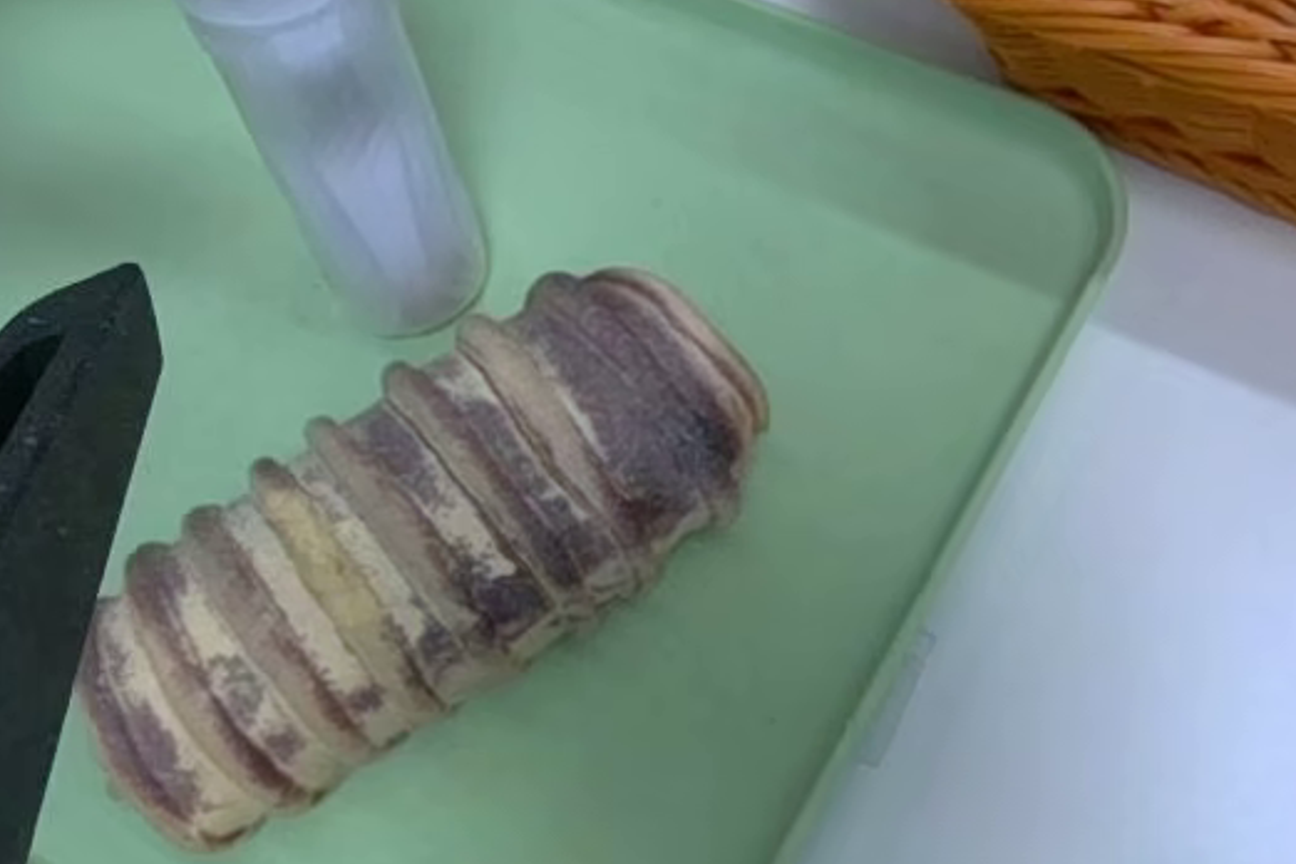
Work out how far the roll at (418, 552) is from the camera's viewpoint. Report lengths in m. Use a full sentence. The depth of the roll at (418, 552) is 0.313 m.
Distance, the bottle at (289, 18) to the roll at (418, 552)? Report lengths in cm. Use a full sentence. The estimated distance from the roll at (418, 552) to the bottle at (289, 18) is 10.3 cm.
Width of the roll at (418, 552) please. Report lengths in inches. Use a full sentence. The real-world width of the roll at (418, 552) is close to 2.5 in.
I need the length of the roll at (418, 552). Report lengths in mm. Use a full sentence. Along its longest axis, the roll at (418, 552) measures 150 mm.
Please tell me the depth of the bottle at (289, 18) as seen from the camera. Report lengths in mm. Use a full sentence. The camera is separated from the bottle at (289, 18) by 289 mm.
